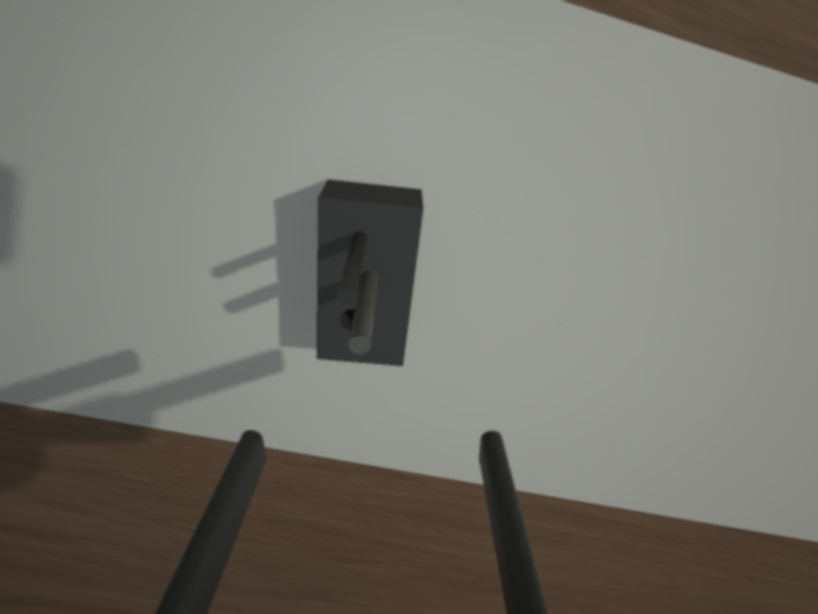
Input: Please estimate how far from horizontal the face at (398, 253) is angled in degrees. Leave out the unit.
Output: 0
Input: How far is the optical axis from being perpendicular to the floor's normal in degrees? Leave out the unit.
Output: 60
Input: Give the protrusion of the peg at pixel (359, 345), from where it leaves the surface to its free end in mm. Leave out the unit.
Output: 41
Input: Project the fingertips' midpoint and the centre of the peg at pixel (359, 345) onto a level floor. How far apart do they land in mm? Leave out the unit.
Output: 18
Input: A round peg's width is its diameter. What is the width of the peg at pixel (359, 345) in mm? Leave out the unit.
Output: 6
